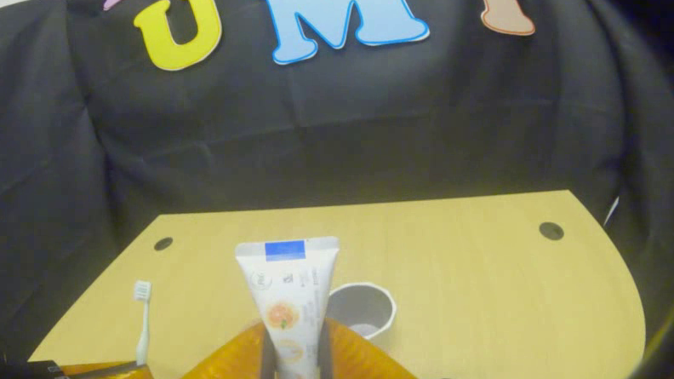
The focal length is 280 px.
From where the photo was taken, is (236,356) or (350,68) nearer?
(236,356)

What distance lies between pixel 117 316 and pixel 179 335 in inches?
6.20

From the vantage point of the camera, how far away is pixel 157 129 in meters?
0.72

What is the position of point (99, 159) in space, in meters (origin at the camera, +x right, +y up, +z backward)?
(-0.867, 0.152, -0.733)

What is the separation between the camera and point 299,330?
0.11 m

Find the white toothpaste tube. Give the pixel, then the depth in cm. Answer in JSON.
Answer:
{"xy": [287, 312], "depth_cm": 11.1}

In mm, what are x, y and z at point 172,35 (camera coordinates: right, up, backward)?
(-454, 539, -581)

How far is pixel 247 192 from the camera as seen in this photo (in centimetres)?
74.3

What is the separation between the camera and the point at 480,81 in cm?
47.9

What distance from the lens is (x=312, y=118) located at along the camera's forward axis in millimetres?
616

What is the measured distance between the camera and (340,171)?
0.65 metres

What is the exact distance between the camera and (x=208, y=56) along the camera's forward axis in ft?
1.95

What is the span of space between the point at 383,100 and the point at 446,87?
0.470 feet

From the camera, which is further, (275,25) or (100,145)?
(100,145)

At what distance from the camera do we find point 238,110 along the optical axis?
0.65 m

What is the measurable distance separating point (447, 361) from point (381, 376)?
0.23m

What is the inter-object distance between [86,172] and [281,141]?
2.378ft

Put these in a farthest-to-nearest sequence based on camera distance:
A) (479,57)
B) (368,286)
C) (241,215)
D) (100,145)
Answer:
1. (100,145)
2. (241,215)
3. (479,57)
4. (368,286)
